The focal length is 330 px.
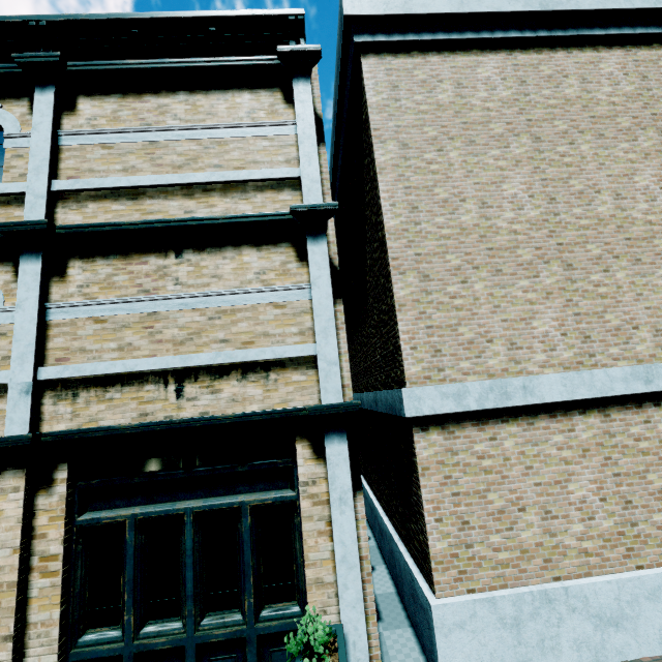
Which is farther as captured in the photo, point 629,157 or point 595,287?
point 629,157

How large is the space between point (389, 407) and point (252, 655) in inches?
142

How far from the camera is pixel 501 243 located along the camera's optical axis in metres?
5.23

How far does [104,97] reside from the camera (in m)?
5.36

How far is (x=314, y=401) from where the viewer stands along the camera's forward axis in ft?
15.0

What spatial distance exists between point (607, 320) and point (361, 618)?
17.7 ft

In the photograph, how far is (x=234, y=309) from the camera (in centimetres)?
477

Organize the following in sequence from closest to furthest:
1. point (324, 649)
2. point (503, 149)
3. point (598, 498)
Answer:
point (324, 649) → point (598, 498) → point (503, 149)

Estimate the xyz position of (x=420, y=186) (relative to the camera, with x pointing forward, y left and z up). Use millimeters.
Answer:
(5359, -1449, 2336)

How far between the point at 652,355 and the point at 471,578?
4.20 meters

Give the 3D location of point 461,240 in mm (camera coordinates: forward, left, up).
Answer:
(5203, -2057, 1423)

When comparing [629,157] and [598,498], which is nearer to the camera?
[598,498]

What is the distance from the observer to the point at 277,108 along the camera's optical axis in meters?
5.48

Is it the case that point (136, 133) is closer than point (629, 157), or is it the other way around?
point (136, 133)

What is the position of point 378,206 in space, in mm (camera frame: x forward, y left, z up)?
(5500, -782, 2071)

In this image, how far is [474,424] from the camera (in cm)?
465

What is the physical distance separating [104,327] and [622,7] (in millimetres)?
10301

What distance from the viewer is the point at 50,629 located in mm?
3912

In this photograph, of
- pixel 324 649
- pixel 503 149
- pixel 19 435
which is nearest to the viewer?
pixel 324 649

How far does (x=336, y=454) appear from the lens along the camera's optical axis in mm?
4297

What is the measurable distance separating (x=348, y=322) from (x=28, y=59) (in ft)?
29.0

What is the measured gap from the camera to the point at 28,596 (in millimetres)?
3969

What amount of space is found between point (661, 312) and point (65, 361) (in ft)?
28.8
